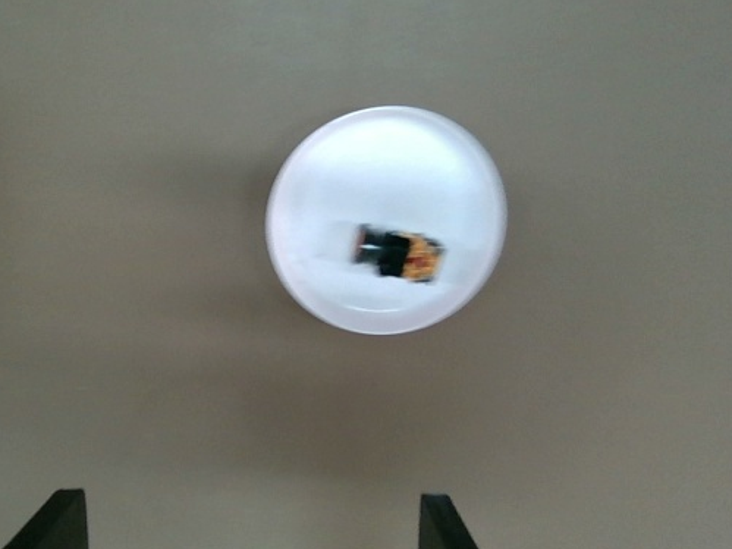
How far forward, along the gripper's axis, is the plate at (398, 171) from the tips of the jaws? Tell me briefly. The approach depth from the fingertips to the plate at (398, 171) is about 12 in.
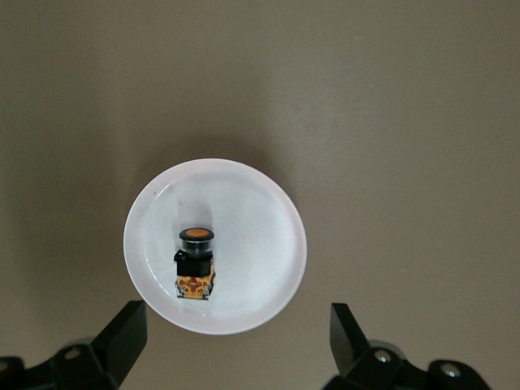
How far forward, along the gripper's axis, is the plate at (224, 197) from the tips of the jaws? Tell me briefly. The approach depth from the fingertips to the plate at (224, 197) is about 6 in.
